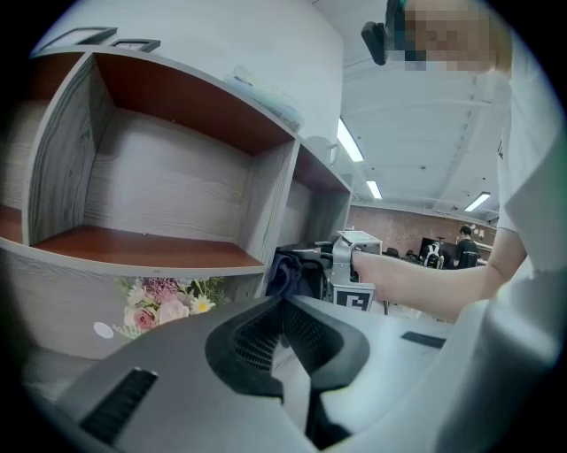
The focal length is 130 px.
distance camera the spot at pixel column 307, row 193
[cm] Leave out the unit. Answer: 43.1
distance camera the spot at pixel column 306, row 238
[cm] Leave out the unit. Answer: 46.7
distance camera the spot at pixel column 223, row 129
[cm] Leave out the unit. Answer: 18.7
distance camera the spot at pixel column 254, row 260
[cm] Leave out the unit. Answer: 21.0
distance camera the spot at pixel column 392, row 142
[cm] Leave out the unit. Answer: 168.9
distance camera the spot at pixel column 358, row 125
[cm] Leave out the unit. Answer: 163.8
